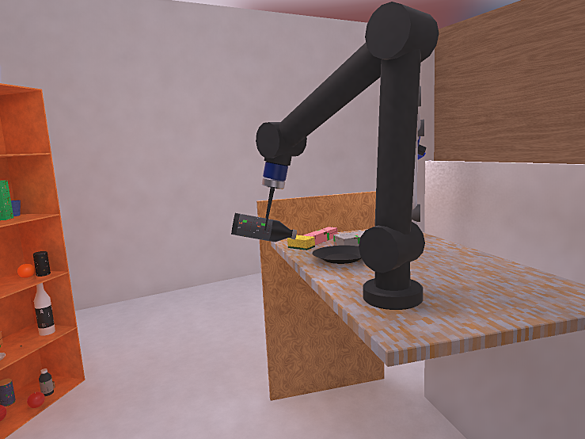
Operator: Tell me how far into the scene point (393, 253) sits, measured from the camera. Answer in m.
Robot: Around 0.88 meters.
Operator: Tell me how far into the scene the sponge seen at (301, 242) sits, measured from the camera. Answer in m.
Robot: Around 1.48 meters.
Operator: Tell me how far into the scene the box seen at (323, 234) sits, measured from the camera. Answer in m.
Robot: Around 1.59 meters.
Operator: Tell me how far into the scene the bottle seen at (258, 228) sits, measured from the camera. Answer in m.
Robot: Around 1.23 meters.
